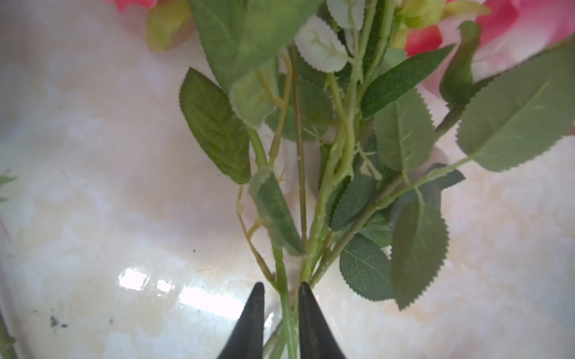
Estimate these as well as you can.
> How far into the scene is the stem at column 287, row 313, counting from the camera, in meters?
0.108 m
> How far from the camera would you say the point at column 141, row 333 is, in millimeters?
114 mm
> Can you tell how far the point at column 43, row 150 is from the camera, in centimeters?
9.6 cm
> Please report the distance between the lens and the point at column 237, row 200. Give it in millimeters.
118 mm
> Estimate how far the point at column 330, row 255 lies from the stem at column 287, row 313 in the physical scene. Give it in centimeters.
3.9 cm
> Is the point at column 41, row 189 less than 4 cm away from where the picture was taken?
No
